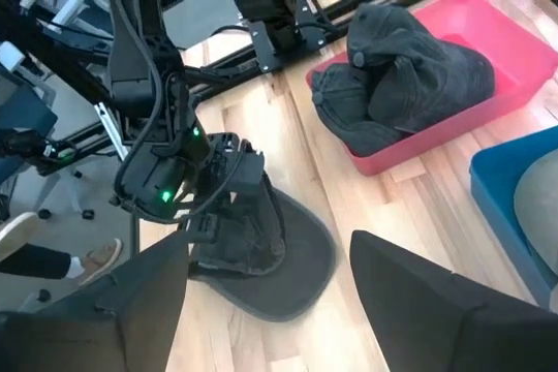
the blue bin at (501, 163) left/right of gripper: right
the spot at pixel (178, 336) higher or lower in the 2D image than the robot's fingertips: lower
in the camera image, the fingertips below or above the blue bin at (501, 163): below
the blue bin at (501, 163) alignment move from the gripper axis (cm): right by 29.2, down by 5.2
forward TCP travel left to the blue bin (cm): 27.4
